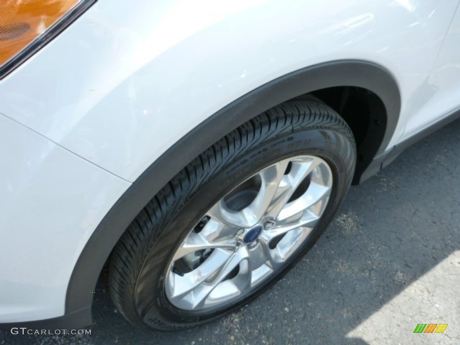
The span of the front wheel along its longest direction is 2.2 ft.
